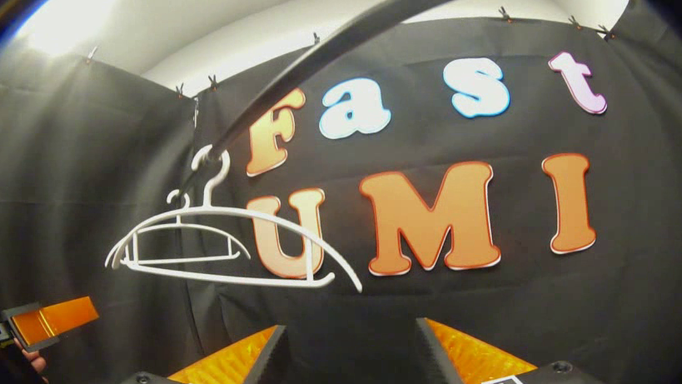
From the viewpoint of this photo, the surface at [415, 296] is 26in away.
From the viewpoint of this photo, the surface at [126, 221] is 30in away.
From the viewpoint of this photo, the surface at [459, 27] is 30in away.
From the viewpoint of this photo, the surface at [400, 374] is 26in away.
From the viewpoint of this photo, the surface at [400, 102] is 31in away.
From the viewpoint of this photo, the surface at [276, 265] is 34in away.
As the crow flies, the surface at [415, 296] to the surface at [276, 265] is 18in.
